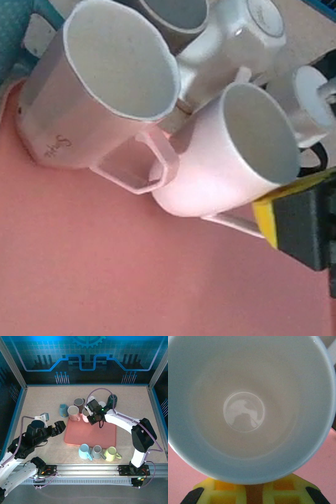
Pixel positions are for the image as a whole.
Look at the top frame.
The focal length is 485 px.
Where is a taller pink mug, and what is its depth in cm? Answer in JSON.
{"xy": [99, 79], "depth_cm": 30.1}
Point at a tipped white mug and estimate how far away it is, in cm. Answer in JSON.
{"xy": [236, 25], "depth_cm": 40.2}
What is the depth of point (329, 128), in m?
0.45
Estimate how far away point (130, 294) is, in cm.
37.5
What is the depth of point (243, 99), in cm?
34.1
